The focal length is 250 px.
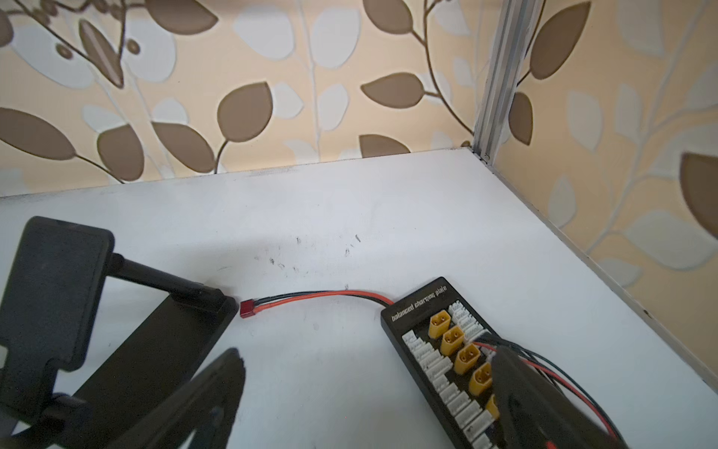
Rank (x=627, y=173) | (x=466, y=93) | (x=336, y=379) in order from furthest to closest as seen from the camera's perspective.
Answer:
(x=466, y=93) → (x=627, y=173) → (x=336, y=379)

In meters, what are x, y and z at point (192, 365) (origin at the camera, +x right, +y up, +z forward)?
(-0.134, -0.106, 0.195)

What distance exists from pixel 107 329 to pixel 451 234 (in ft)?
1.16

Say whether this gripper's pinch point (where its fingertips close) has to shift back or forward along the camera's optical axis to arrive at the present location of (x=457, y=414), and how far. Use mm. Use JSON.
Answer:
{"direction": "forward", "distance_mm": 57}

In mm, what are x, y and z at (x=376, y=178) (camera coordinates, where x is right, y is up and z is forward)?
(20, 63, 418)

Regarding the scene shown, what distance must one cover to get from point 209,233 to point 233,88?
0.23 m

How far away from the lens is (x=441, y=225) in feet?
1.02

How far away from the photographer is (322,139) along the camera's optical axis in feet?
1.56

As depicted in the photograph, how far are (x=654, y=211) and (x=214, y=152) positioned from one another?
58.2cm

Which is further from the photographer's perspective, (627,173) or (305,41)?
(305,41)

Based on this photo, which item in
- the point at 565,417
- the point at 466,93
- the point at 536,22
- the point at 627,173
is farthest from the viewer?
the point at 466,93

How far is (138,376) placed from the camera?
0.19 metres

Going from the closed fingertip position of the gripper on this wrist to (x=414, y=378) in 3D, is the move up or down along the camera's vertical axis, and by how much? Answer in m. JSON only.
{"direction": "down", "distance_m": 0.055}

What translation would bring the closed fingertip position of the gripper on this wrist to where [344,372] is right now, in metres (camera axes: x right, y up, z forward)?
(-0.015, -0.057, 0.095)

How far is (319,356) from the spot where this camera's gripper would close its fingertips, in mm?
123

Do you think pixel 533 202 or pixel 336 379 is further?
pixel 533 202

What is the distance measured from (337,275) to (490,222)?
19.6 cm

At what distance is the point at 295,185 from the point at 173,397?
362 millimetres

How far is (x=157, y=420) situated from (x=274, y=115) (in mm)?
448

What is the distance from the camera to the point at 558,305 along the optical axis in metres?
0.23

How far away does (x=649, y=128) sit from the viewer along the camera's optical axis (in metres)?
0.22

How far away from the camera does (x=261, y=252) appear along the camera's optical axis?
29.4cm

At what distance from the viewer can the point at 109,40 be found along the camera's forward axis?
1.131 feet

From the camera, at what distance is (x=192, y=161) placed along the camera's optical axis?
0.45 metres

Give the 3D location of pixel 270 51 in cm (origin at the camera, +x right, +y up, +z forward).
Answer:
(-14.8, 24.5, 39.3)

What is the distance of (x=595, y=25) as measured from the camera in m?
0.27
